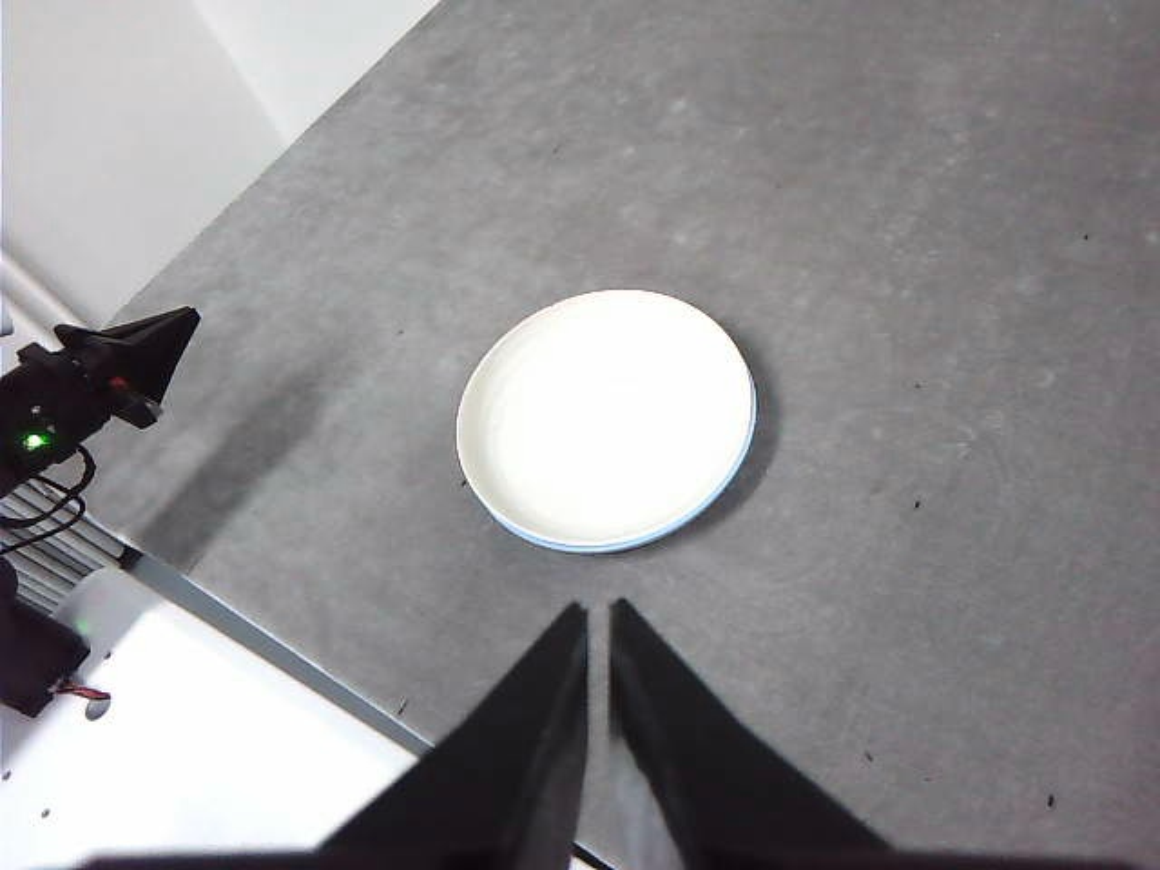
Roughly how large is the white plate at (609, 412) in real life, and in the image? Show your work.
Physical size: about 19.6 cm
Edges: (477, 492), (736, 348)
Size in pixels = sqrt((736 - 477)^2 + (492 - 348)^2) = 296 px
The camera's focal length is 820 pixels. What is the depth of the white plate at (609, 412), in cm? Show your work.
Distance from the camera = focal length * physical size / size in pixels = 820 * 19.6 / 296 = 54.3 cm
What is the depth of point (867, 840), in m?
0.07
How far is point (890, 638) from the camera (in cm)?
43.7
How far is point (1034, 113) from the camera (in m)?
0.62
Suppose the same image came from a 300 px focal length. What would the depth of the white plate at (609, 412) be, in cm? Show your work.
Distance from the camera = focal length * physical size / size in pixels = 300 * 19.6 / 296 = 19.9 cm
